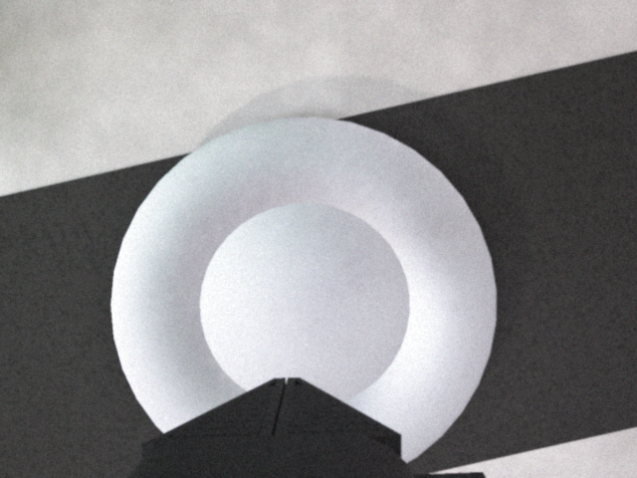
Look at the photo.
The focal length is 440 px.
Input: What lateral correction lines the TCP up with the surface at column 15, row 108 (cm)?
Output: Looks like 15 cm to the left.
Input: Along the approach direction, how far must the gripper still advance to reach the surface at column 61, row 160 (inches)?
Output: Close to 4 in.
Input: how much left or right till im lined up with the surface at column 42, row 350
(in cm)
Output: 15 cm to the left to line up with the surface at column 42, row 350.
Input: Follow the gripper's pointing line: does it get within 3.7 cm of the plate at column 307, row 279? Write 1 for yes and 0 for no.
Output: 1
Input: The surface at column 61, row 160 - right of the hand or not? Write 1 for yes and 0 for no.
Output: 0
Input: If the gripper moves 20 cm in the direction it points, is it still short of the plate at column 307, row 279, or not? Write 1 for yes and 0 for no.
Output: 0
